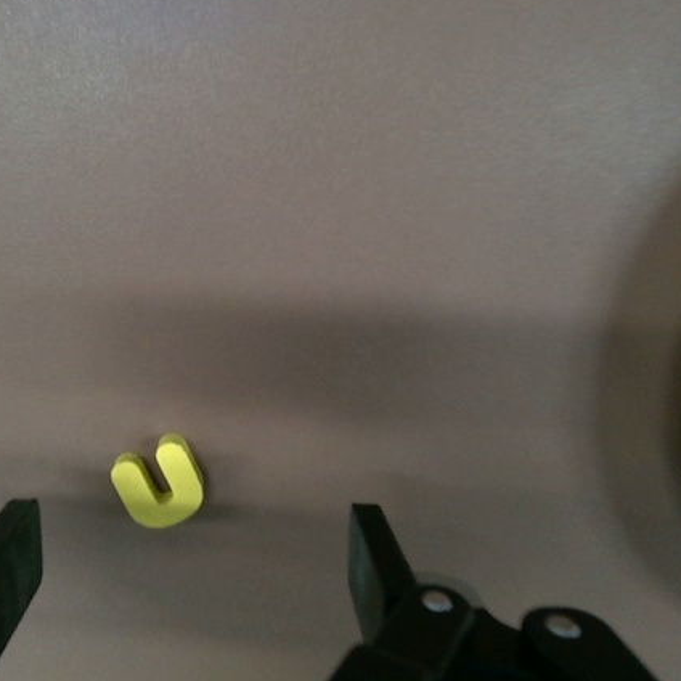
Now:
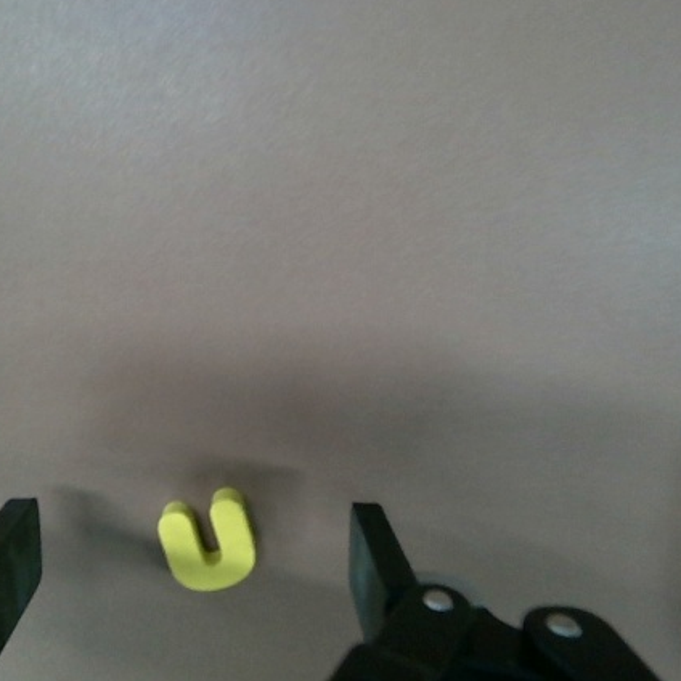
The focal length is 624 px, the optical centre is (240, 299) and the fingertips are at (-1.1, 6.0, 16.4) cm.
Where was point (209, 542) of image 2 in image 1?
[161, 484]
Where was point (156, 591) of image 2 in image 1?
[119, 532]
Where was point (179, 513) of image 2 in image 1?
[129, 462]
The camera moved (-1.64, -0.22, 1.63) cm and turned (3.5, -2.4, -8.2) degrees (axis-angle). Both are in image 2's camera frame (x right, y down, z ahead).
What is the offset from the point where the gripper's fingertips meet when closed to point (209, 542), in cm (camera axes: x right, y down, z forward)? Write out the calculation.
Same point in image 1: (161, 484)
Lens distortion: small
With the camera's turn undone = (161, 484) rotated by (-3.5, 2.4, 8.2) degrees = (157, 513)
Parallax in x = 157 - 209 = -52 px
Pixels from centre = 157 - 240 = -83 px
Depth = (focal length * move right - pixels from centre * move ahead) / parallax = (624 * (-1.64) - (-83) * 1.63) / (-52) = (-1023.36 - (-135.29)) / (-52) = -888.07 / (-52) = 17.1 cm
Right of the camera = (x - centre x) * depth / focal length = (209 - 240) * 17.1 / 624 = -0.8 cm
Down from the camera = (y - centre y) * depth / focal length = (542 - 299) * 17.1 / 624 = 6.7 cm
From the fingertips = (right, down, depth) - fingertips = (-0.8, 6.7, 17.1) - (-1.1, 6.0, 16.4) = (0.3, 0.7, 0.7) cm
Between the fingers? maybe
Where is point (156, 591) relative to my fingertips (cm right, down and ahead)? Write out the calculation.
Same point in image 1: (119, 532)
Lens distortion: small
With the camera's turn undone = (119, 532) rotated by (-3.5, 2.4, 8.2) degrees = (108, 556)
Parallax in x = 108 - 156 = -48 px
Pixels from centre = 108 - 240 = -132 px
Depth = (focal length * move right - pixels from centre * move ahead) / parallax = (624 * (-1.64) - (-132) * 1.63) / (-48) = (-1023.36 - (-215.16)) / (-48) = -808.2 / (-48) = 16.8 cm
Right of the camera = (x - centre x) * depth / focal length = (156 - 240) * 16.8 / 624 = -2.3 cm
Down from the camera = (y - centre y) * depth / focal length = (591 - 299) * 16.8 / 624 = 7.9 cm
From the fingertips = (right, down, depth) - fingertips = (-2.3, 7.9, 16.8) - (-1.1, 6.0, 16.4) = (-1.2, 1.9, 0.4) cm
Between the fingers? no
